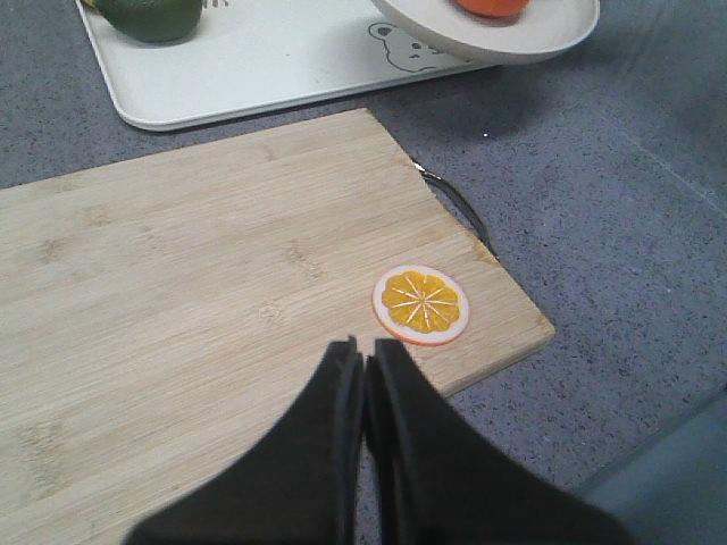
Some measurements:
Question: What's the z-distance of the spot at (373, 489) from the camera?
(A) 29 cm
(B) 16 cm
Answer: B

Question: Estimate depth: the spot at (334, 501).
(A) 6 cm
(B) 9 cm
Answer: A

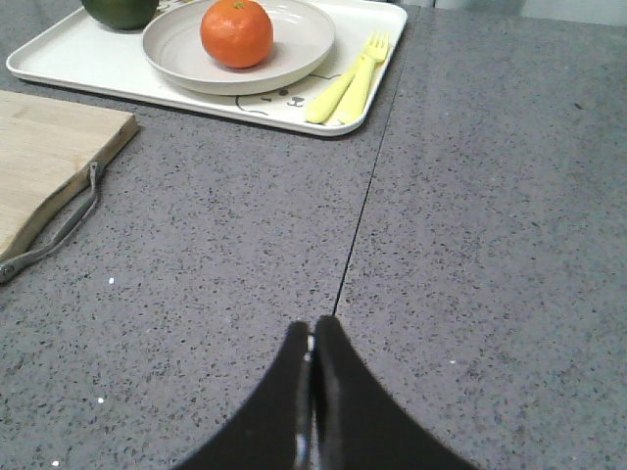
Question: What's the z-distance of the spot at (452, 259) from the camera?
(A) 19 cm
(B) 33 cm
Answer: B

Question: Estimate depth: the spot at (490, 261).
(A) 152 cm
(B) 325 cm
(C) 71 cm
(D) 33 cm
Answer: D

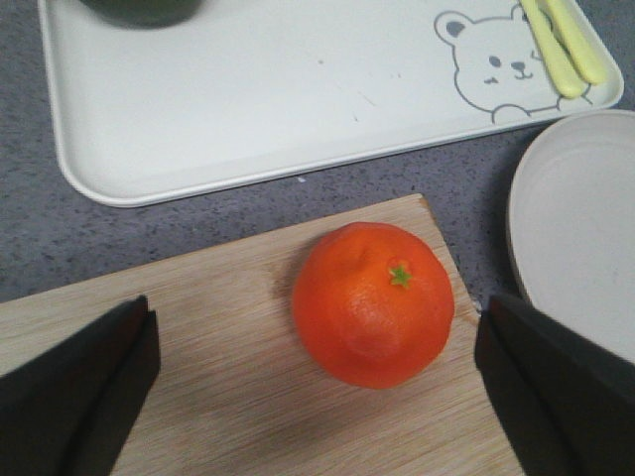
Question: What's the z-distance of the spot at (581, 173) from the camera?
(A) 18 cm
(B) 32 cm
(C) 57 cm
Answer: B

Question: Estimate depth: the spot at (378, 94).
(A) 18 cm
(B) 32 cm
Answer: B

